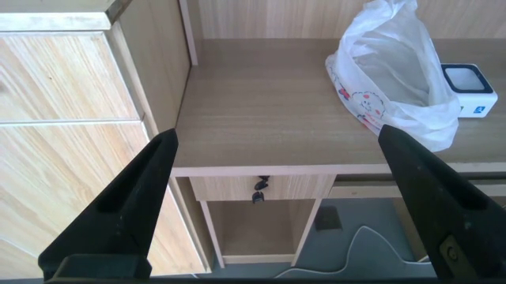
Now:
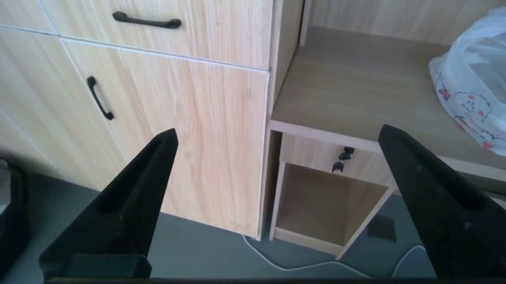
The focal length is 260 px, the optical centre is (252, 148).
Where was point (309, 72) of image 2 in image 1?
[206, 96]
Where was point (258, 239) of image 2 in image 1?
[209, 272]
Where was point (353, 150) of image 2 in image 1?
[267, 177]
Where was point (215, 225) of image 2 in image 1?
[156, 273]
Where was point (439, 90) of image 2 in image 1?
[338, 90]
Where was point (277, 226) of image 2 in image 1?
[223, 254]
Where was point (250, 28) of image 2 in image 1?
[94, 77]
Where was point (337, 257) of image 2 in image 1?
[292, 263]
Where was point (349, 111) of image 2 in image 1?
[255, 134]
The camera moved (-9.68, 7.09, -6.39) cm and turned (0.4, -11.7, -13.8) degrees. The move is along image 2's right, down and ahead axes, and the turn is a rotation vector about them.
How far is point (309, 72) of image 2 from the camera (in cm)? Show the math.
Match in image 1: (206, 96)
Lens distortion: small
With the camera's turn undone = (206, 96) rotated by (-0.4, 11.7, 13.8) degrees = (272, 95)
Parallax in x = 272 − 309 = -37 px
Pixels from centre = 272 − 252 = 20 px
Depth = (focal length × move right − pixels from centre × move ahead) ÷ parallax = (260 × (-9.68) − 20 × (-6.39)) ÷ (-37) = (-2516.8 − (-127.8)) ÷ (-37) = -2389 ÷ (-37) = 64.6 cm
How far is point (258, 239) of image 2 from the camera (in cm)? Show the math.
Match in image 1: (209, 272)
Lens distortion: small
With the camera's turn undone = (209, 272) rotated by (-0.4, 11.7, 13.8) degrees = (234, 264)
Parallax in y = 264 − 239 = 25 px
Pixels from centre = 264 − 148 = 116 px
Depth = (focal length × move down − pixels from centre × move ahead) ÷ parallax = (260 × 7.09 − 116 × (-6.39)) ÷ 25 = (1843.4 − (-741.24)) ÷ 25 = 2584.64 ÷ 25 = 103.4 cm
